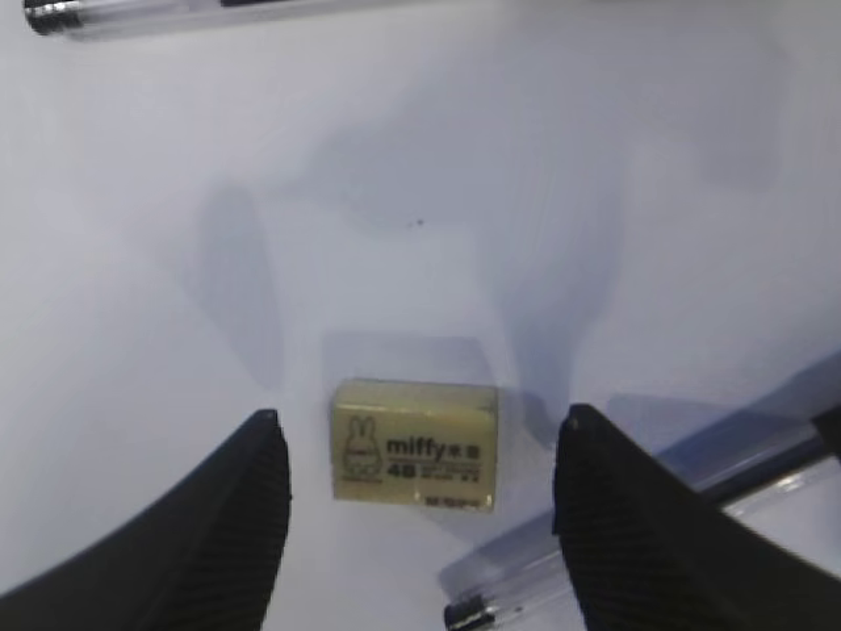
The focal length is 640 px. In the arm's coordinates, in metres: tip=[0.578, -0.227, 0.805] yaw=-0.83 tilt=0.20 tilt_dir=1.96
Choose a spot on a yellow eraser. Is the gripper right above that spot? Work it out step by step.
Yellow eraser: at (414, 442)
Spot straight below the gripper: (417, 423)
Error right in the image ≈ -0.001 m
Error up in the image ≈ -0.004 m
Image right, in the arm's axes = (cos(yaw), sin(yaw)) = (cos(-0.83), sin(-0.83)) = (0.675, -0.738)
Image up, in the arm's axes = (-sin(yaw), cos(yaw)) = (0.738, 0.675)
Move = error right × image right + error up × image up = -0.001 × (0.675, -0.738) + (-0.004) × (0.738, 0.675) = (-0.004, -0.002) m
New position = tip + move = (0.578, -0.227) + (-0.004, -0.002) = (0.574, -0.229) m
Length of the move = √((-0.004)² + (-0.002)²) = 0.004 m
Lined up (within 0.02 m)? 0.004 < 0.02, so yes
